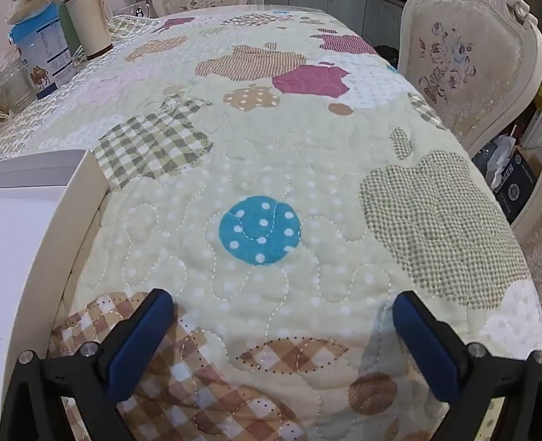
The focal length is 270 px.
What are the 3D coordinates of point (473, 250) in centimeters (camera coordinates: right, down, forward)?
(11.6, 1.8, 11.8)

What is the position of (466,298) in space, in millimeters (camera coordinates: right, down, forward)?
(100, 41, 103)

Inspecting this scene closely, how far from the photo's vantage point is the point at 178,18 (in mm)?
508

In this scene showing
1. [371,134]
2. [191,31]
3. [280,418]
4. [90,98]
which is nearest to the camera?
[280,418]

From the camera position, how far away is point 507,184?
0.93m

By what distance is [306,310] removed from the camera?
0.11 meters

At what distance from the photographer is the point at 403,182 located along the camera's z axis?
150 millimetres

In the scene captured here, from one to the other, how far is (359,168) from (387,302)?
8.6 cm

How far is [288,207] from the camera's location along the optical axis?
14.2 centimetres

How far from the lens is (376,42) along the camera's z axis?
214.8cm

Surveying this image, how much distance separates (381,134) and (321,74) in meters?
0.11

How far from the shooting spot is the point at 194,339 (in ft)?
0.34

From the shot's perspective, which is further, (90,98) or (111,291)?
(90,98)

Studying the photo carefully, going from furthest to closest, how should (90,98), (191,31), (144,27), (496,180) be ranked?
(496,180) > (144,27) > (191,31) > (90,98)

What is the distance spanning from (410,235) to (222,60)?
0.934 feet

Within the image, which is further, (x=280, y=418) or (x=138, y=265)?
(x=138, y=265)

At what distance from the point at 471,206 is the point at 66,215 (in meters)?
0.24

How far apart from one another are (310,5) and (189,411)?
3.33 meters

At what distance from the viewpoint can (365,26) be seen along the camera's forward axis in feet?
7.57

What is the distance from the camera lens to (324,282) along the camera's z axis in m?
0.12

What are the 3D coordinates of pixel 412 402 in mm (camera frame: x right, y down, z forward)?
(58, 78, 80)

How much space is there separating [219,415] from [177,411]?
18mm

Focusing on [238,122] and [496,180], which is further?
[496,180]
